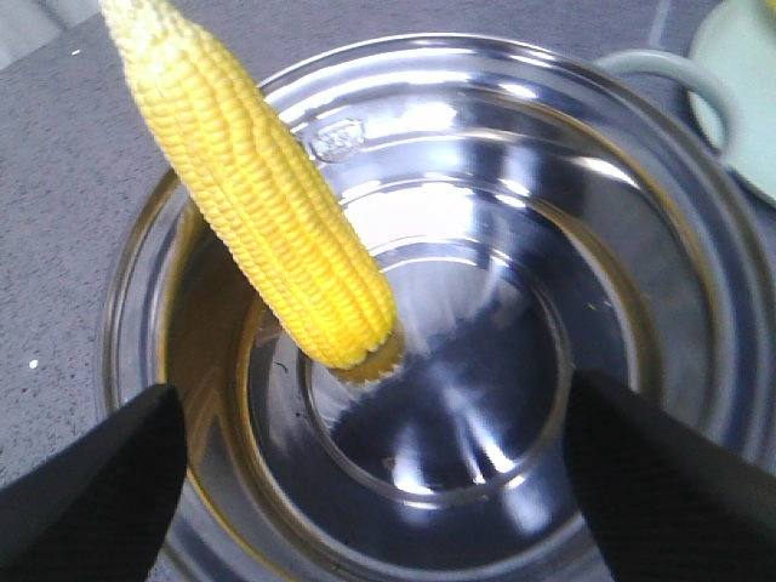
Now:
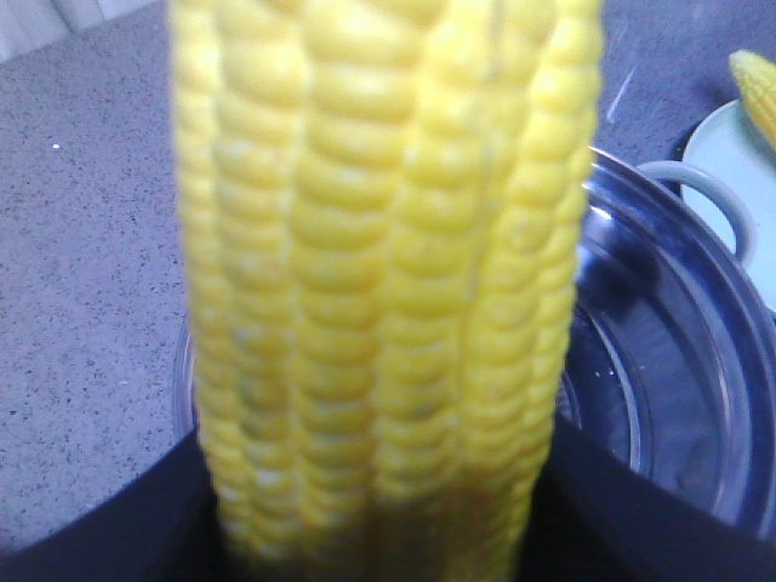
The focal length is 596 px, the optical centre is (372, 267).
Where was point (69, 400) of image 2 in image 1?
[73, 376]
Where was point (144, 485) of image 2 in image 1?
on the gripper
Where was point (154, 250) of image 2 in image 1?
hidden
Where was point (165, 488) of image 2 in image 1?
on the gripper
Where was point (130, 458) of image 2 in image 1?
hidden
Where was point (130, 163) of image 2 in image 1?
[121, 144]
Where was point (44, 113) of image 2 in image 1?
[42, 108]
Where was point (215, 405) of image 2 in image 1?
moved
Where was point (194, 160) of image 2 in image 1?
moved
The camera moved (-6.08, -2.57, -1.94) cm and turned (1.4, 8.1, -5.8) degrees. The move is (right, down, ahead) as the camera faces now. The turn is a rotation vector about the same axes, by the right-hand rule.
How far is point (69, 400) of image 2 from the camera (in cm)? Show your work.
Match in image 1: (73, 376)
Lens distortion: small
Corrected for the turn = (73, 376) rotated by (-1.4, -8.1, 5.8) degrees = (-55, 363)
Parallax in x = -55 - 69 = -124 px
Pixels from centre = -55 - 372 = -427 px
Depth = (focal length * move right - pixels from centre * move ahead) / parallax = (596 * (-6.08) - (-427) * (-1.94)) / (-124) = (-3623.68 - 828.38) / (-124) = -4452.06 / (-124) = 35.9 cm
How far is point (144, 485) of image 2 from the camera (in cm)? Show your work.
Match in image 1: it moves with the camera, so can't triangulate
Depth by eye ≈ 8.0 cm
